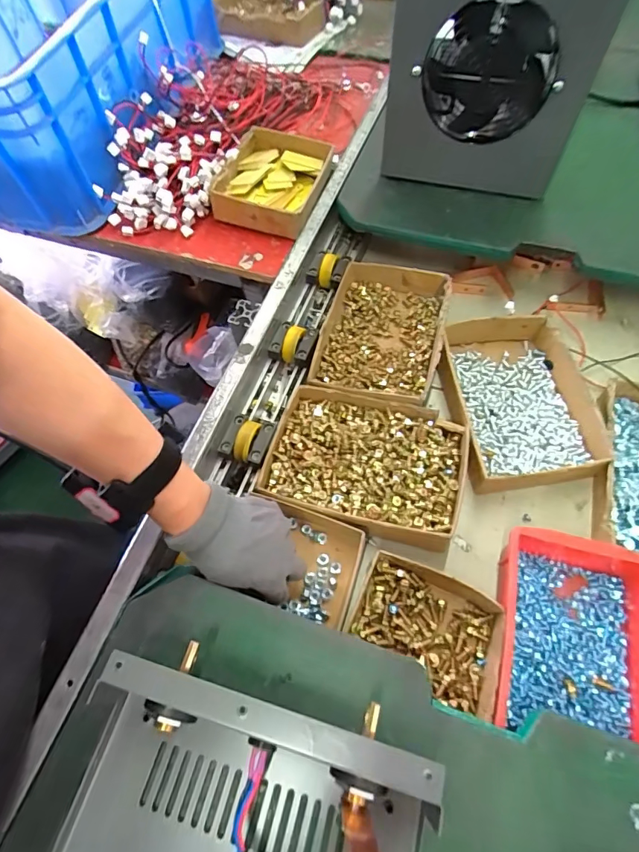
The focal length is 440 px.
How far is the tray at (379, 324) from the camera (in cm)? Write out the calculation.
Opposite edges: (397, 266), (370, 395)
Physical span ~ 17.5 cm
Span in the image = sqrt((397 - 370)**2 + (395 - 266)**2) = 132 px
Distance = focal length * physical span / span in the image = 440 * 17.5 / 132 = 58.3 cm
